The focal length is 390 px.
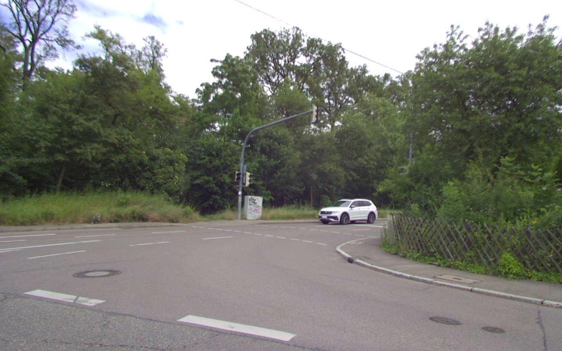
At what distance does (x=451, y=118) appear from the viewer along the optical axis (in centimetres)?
1264

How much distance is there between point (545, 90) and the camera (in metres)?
10.8

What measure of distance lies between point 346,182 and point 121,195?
2617 cm

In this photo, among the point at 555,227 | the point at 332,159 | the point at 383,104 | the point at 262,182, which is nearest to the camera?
the point at 555,227

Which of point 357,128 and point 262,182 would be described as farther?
point 357,128

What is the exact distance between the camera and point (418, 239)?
10868 millimetres

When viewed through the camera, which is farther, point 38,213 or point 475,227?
point 38,213

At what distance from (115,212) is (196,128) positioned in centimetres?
1514

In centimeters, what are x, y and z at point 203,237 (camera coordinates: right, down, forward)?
(-303, 236, 1543)

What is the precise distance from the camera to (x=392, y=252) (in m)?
11.5

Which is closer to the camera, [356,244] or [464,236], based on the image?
[464,236]

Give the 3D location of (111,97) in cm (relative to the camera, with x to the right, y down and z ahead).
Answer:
(-1010, -451, 2369)

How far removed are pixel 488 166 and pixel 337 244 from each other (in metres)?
5.71

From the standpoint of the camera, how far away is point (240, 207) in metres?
25.1

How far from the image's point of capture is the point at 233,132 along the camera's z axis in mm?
30239

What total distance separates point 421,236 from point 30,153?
65.5ft

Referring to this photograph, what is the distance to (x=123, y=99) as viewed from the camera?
2394 cm

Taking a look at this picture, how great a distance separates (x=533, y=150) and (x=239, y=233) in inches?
447

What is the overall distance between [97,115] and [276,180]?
13.8 metres

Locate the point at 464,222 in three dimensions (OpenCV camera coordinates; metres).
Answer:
(4.51, 1.13, 9.54)

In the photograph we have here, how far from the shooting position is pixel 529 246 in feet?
26.1

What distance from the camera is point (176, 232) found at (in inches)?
672

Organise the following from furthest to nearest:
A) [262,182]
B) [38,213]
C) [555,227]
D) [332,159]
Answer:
[332,159], [262,182], [38,213], [555,227]
